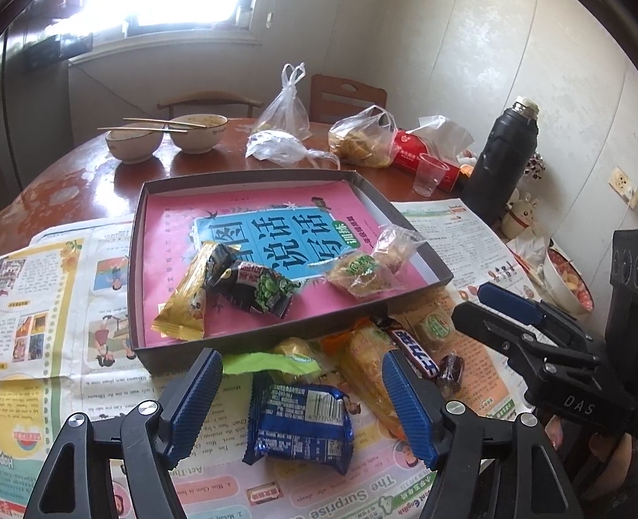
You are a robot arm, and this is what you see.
Input: So how far away from us is the red tissue pack at column 407, row 150 in this picture? In mm, please. A rough figure will do. Tell me briefly.
Output: Close to 559 mm.
Input: I need the actual distance from the yellow packet at column 183, row 306 to pixel column 364, row 463, not the on-screen one. In mm, please. A rough figure will do. Tell me briefly.
Output: Roughly 173 mm in a straight line.
Input: Let me check the distance from the black-green pea packet at column 262, row 288 to the red tissue pack at column 407, row 150. In mm, please. A rough figure will do. Tell me briefly.
Output: I get 508 mm.
Input: Tell me how far into the scene the yellow packet at column 183, row 306 sits, measured from the camera. In mm, please. A rough figure will do. Tell me briefly.
Output: I'd say 173 mm.
